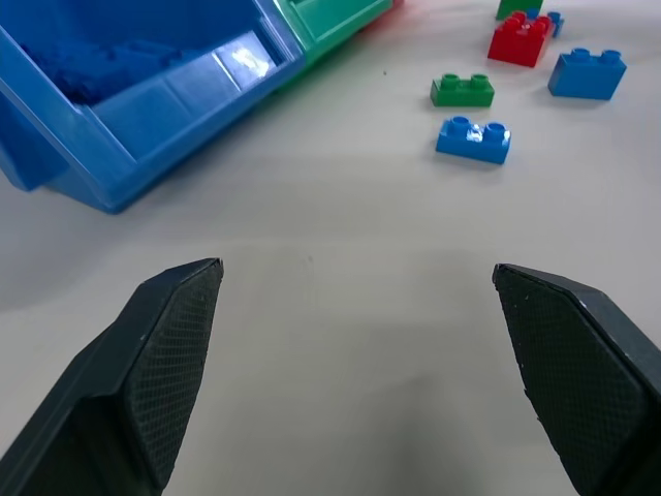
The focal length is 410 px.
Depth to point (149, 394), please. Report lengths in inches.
2.4
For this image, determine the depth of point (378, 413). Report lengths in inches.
4.0
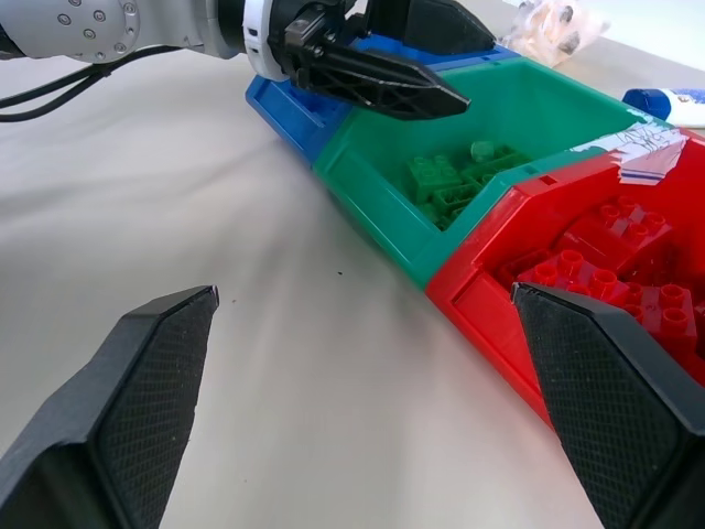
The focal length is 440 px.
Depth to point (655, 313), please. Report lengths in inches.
7.2
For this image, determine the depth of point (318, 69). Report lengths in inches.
7.9
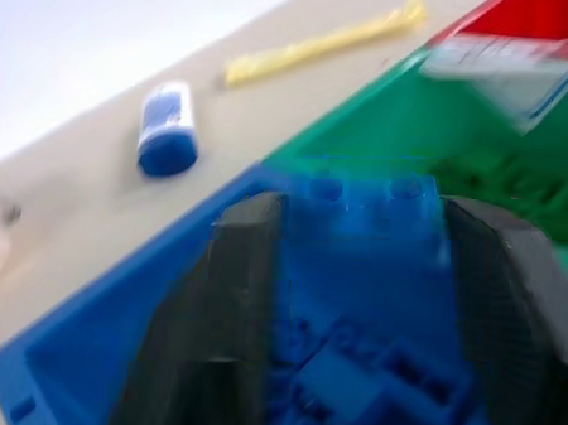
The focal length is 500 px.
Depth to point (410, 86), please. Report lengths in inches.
10.5
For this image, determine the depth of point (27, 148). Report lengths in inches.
22.9
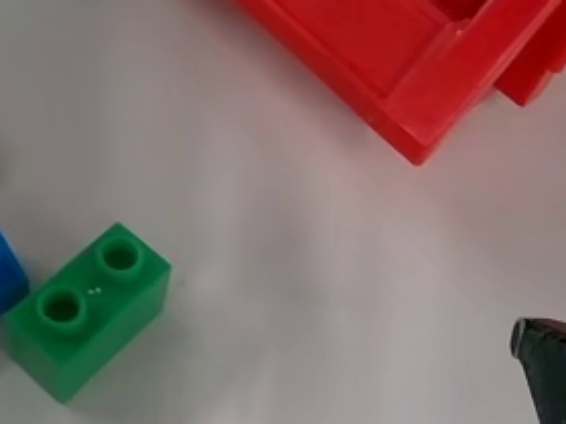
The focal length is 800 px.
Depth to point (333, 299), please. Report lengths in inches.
7.7
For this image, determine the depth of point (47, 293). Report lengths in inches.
6.1
